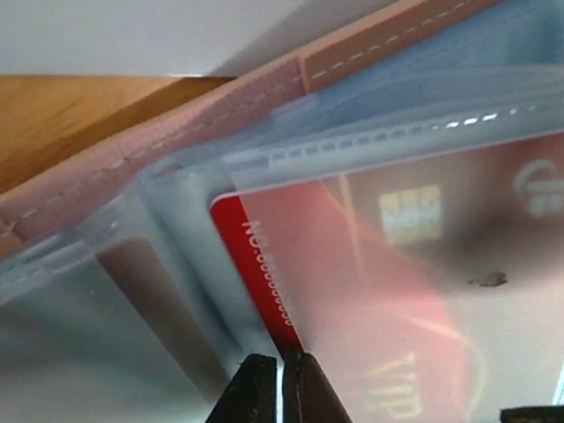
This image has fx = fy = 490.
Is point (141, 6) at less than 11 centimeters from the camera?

yep

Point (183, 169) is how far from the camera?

6.3 centimeters

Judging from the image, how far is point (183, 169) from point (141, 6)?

2.0 centimeters

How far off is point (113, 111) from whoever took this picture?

6.2 centimeters

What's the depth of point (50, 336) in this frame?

6.6 centimeters

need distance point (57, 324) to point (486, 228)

6.1 centimeters

